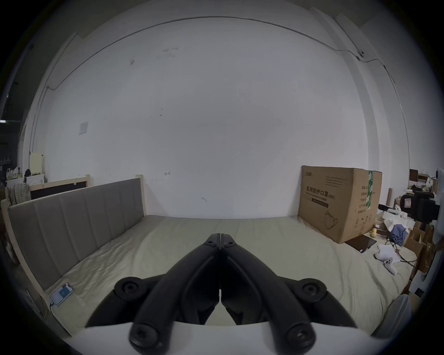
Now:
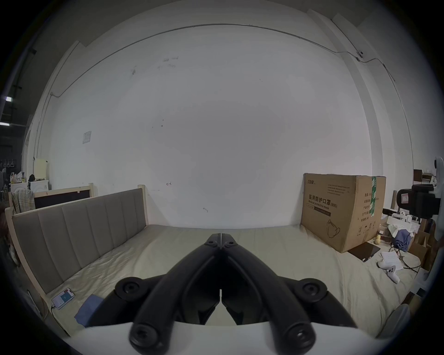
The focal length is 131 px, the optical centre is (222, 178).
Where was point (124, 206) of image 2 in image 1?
[122, 196]
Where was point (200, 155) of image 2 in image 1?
[199, 145]
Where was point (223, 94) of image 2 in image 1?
[223, 85]
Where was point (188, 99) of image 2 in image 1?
[188, 89]
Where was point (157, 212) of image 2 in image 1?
[155, 202]
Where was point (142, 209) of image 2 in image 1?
[140, 199]
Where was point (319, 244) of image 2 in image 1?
[317, 235]
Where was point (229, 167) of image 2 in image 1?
[228, 157]
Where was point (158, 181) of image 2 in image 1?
[157, 171]
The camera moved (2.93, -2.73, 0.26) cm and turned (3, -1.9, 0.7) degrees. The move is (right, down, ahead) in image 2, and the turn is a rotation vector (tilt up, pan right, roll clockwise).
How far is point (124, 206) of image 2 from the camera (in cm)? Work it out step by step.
In image 1: (122, 196)
Lens distortion: too large to triangulate
Estimated depth ~ 78.7 cm
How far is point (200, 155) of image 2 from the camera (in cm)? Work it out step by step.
In image 1: (199, 145)
Lens distortion: small
With the camera's turn undone = (199, 145) rotated by (-3, 1.9, -0.7) degrees = (203, 153)
Parallax in x = 203 - 200 = 3 px, too small to triangulate
Estimated depth ~ 111.0 cm
